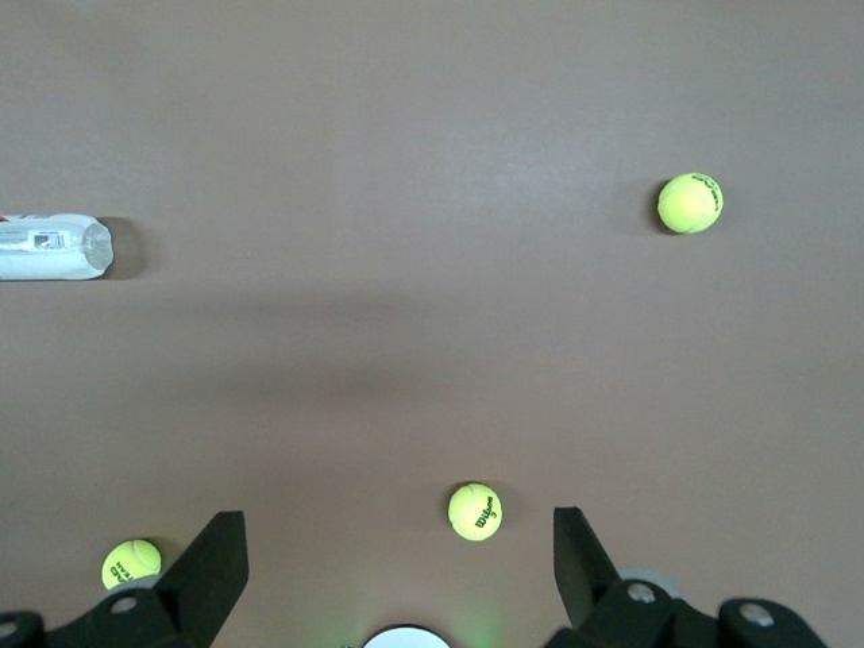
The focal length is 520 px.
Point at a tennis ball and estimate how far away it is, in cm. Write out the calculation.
Position in the image: (691, 199)
Edges: (669, 182), (710, 223)
Span in pixels = sqrt((710 - 669)^2 + (223 - 182)^2) = 58 px
True span: about 6.4 cm
Depth = focal length * true span / span in pixels = 520 * 6.4 / 58 = 57.4 cm
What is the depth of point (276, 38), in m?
0.59
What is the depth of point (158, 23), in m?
0.59
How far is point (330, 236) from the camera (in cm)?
63.6
